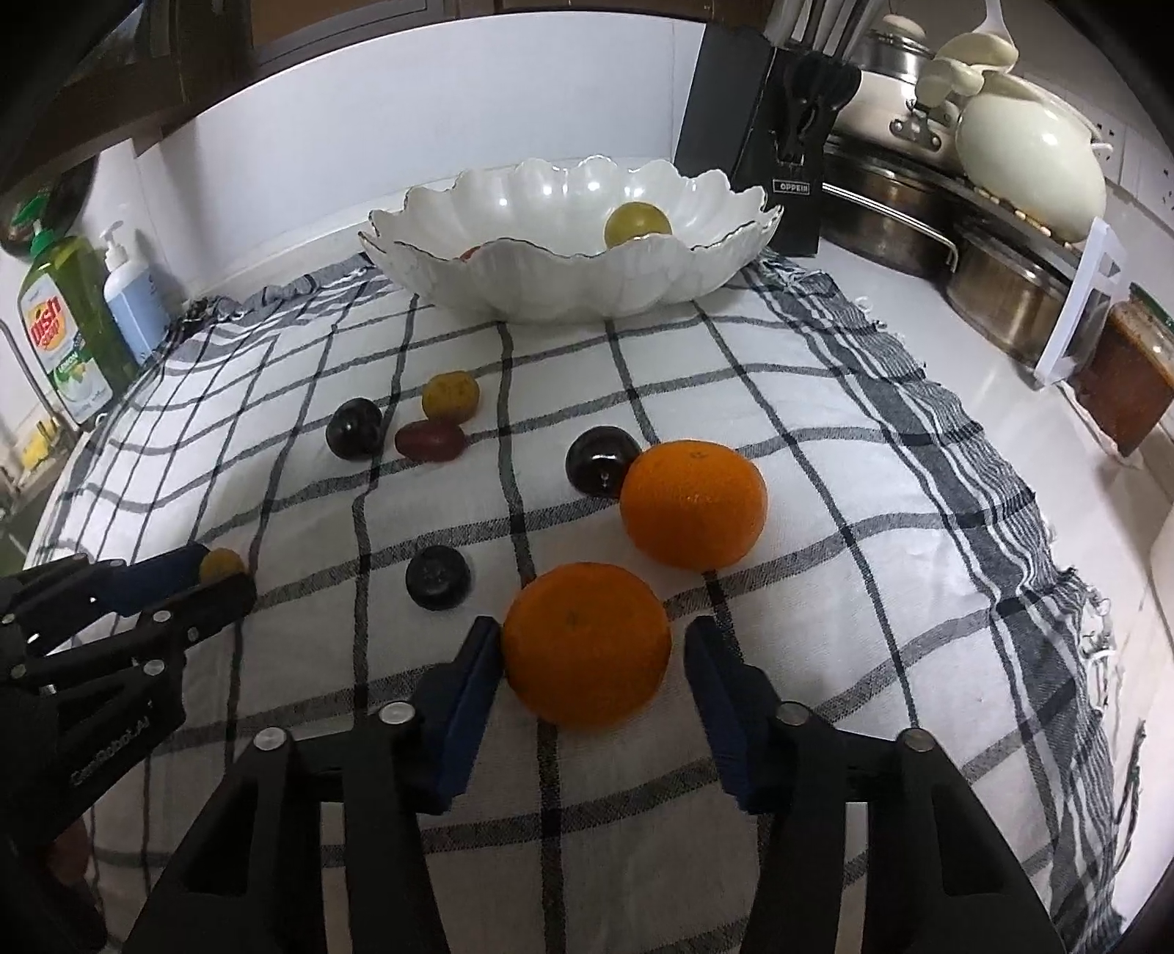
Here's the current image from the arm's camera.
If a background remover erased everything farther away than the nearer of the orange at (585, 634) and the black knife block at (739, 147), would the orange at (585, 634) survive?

yes

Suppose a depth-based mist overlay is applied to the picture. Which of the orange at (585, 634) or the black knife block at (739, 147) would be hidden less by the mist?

the orange

